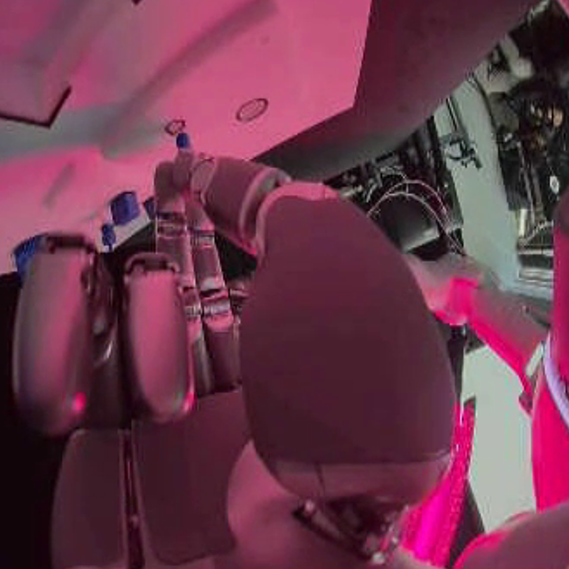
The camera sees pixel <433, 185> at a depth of 54.0 centimetres.
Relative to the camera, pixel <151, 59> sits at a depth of 6.6 centimetres.
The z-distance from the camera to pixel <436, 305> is 44.7 centimetres.
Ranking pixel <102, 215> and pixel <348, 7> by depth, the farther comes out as pixel <102, 215>.
